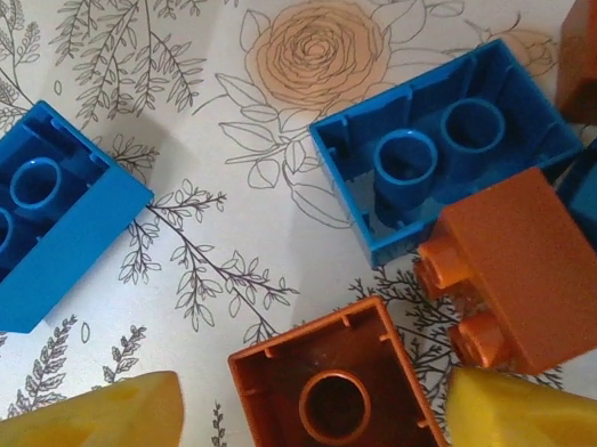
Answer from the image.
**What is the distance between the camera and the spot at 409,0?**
The depth is 13.3 cm.

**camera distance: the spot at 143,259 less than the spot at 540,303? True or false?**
false

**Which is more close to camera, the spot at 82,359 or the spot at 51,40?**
The spot at 82,359 sits closer.

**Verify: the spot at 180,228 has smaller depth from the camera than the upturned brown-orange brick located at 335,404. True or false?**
false

